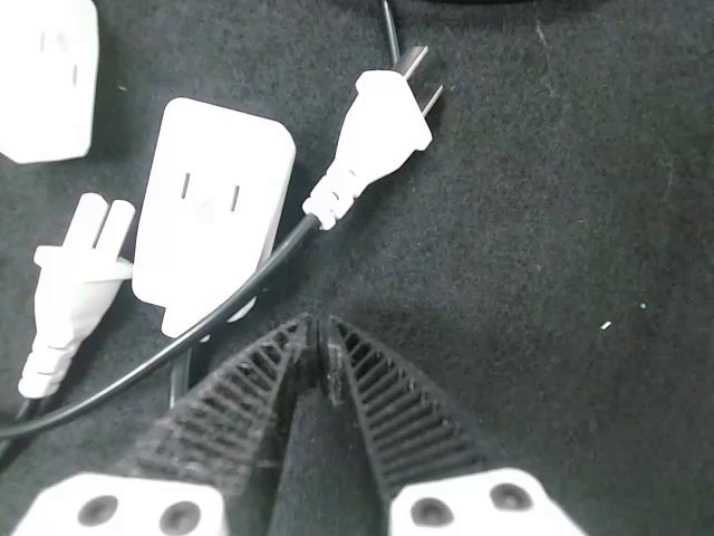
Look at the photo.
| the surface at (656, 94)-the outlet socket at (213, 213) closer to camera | outlet socket at (213, 213) |
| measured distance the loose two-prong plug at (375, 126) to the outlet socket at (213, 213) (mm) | 44 |
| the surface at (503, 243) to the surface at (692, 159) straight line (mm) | 58 |
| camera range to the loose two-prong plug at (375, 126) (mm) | 124 |
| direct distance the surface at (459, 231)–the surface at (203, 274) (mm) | 67 |
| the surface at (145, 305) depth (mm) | 135 |
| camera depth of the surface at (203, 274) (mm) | 120 |
